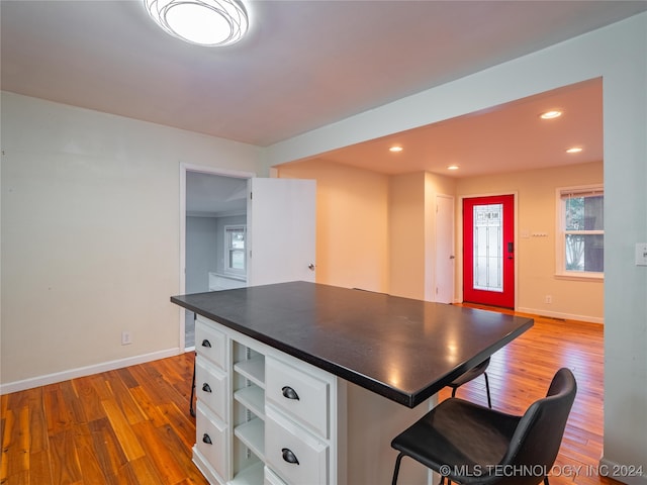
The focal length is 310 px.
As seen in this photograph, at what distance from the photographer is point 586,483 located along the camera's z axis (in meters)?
1.59

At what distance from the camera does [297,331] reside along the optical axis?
1.21 m

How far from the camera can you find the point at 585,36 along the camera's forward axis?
1713 mm

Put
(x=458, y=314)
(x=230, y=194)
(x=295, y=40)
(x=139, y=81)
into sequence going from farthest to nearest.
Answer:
(x=230, y=194) → (x=139, y=81) → (x=295, y=40) → (x=458, y=314)

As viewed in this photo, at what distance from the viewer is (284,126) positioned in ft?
10.7

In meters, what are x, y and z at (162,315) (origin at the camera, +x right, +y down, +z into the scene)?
(-1.67, 0.76, 3.25)

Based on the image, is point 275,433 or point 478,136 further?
point 478,136

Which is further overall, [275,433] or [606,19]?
[606,19]

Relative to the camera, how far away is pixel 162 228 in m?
3.24

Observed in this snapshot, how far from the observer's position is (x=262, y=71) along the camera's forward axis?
215cm

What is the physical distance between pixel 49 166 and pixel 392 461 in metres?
3.31

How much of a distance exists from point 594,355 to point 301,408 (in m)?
3.70

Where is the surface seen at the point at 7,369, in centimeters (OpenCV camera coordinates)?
(-251, 101, 250)

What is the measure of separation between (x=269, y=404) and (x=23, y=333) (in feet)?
8.65

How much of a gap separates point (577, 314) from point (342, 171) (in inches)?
162

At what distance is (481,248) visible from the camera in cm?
577

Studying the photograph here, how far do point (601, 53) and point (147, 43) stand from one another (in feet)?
8.28

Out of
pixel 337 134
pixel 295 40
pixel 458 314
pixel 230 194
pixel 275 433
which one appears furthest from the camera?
pixel 230 194

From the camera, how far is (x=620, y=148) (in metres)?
1.58

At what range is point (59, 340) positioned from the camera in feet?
8.93

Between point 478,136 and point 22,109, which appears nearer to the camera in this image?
point 22,109

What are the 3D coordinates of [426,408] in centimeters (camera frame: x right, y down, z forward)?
(46, 74, 140)

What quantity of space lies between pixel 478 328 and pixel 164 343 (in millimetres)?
3097
